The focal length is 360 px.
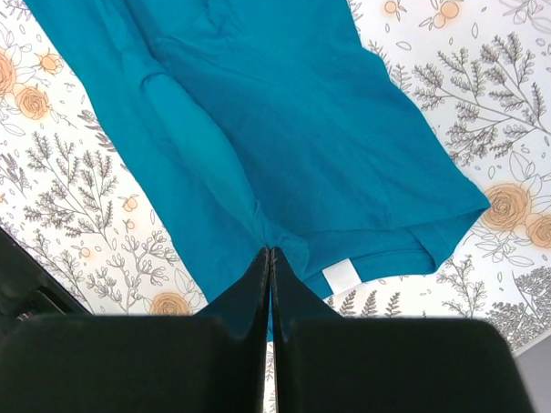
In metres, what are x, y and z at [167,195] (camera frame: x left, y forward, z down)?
(0.093, 0.306, -0.010)

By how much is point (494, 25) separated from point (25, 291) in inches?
18.45

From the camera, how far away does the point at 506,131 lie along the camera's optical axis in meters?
0.274

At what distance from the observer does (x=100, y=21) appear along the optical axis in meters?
0.282

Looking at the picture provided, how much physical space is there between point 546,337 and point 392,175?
20.1 centimetres

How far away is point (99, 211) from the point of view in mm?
321

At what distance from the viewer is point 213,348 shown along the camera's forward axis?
3.7 cm

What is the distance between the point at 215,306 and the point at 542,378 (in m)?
0.358

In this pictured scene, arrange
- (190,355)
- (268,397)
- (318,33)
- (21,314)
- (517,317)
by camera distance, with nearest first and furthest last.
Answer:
(190,355), (268,397), (318,33), (517,317), (21,314)

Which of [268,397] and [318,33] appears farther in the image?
[318,33]

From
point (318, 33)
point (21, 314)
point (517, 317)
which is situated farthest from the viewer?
point (21, 314)

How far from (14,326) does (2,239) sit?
0.088 metres

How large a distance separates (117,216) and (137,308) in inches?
3.61

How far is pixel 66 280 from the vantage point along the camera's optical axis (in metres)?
0.339

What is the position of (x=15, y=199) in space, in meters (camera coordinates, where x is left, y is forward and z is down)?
(0.240, 0.327, -0.006)

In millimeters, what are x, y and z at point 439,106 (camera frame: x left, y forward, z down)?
(-126, 275, -77)

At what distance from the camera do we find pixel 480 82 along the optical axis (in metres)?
0.268

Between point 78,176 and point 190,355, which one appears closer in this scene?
point 190,355

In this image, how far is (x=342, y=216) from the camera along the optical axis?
0.294 metres

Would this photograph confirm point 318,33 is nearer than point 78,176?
Yes

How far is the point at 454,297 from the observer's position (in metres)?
0.305

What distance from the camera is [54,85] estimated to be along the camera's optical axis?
0.986 ft

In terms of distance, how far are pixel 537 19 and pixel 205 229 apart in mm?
297
